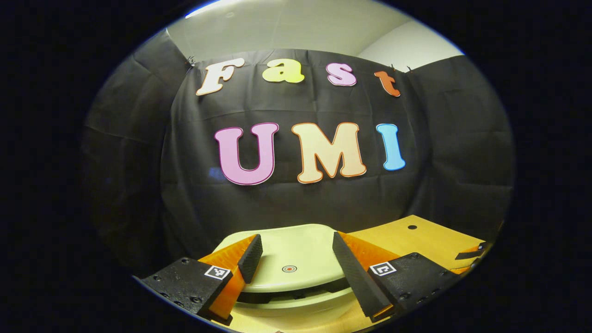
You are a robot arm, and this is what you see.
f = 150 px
Give me the depth of the spot at pixel (340, 151).
around 64 centimeters
Guess how far the spot at pixel (324, 151) is from the lens.
around 63 centimeters
Tell me the distance from the viewpoint to the spot at pixel (185, 128).
around 56 centimeters
How far is the spot at pixel (185, 128) located from the spot at pixel (340, 151)?
around 77 centimeters
